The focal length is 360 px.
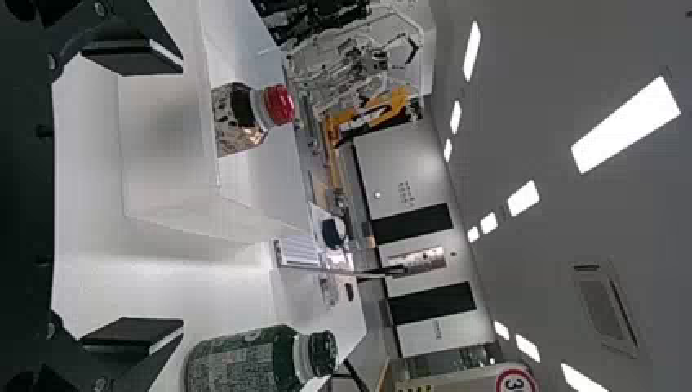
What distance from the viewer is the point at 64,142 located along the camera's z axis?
0.250 meters

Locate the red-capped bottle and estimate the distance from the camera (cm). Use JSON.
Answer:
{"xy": [239, 118], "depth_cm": 35.1}

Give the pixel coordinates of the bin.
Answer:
(167, 147)
